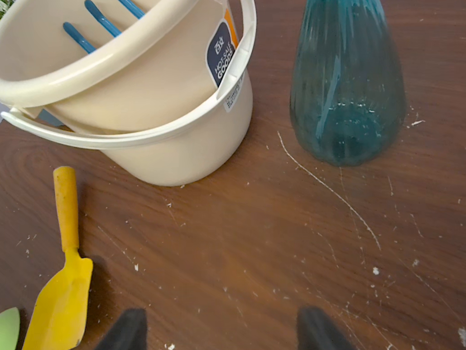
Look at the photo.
Is the gripper pointing at the spray bottle located at x=346, y=75 tightly enough, meaning within 5 centimeters?
Answer: Nope
what's the forward distance to the spray bottle located at x=346, y=75 from the fingertips along the tool axis
Roughly is fine.
Answer: 15 centimeters
